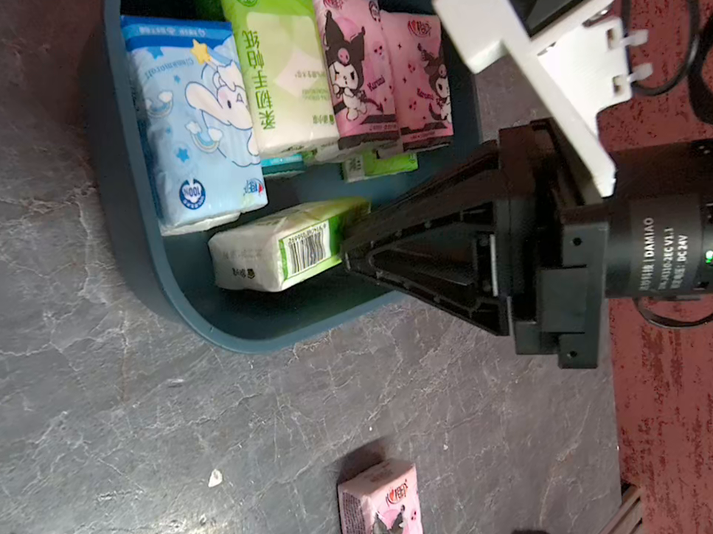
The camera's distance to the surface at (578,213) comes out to 182 mm.
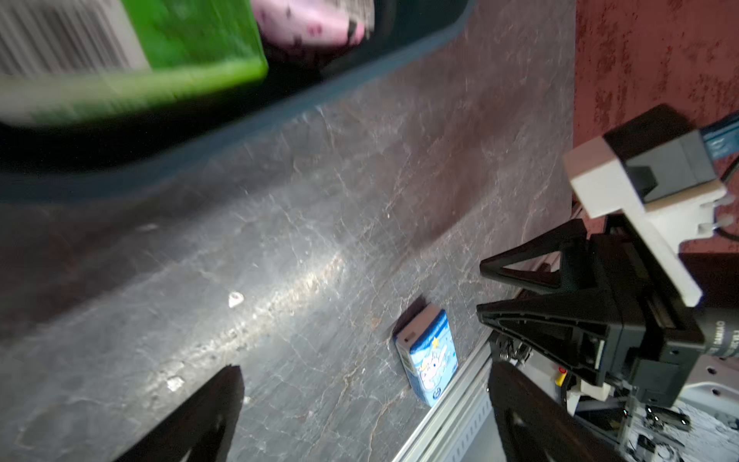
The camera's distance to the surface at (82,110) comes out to 73 mm.
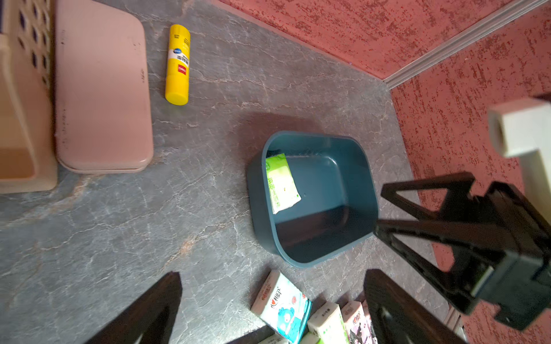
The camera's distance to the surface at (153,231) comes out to 206 mm.
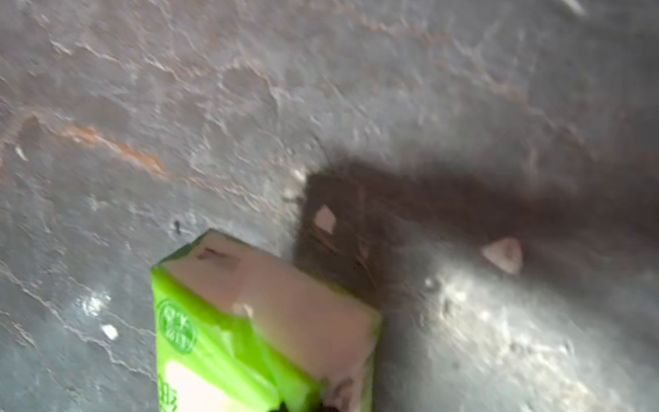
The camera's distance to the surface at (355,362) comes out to 103 mm.
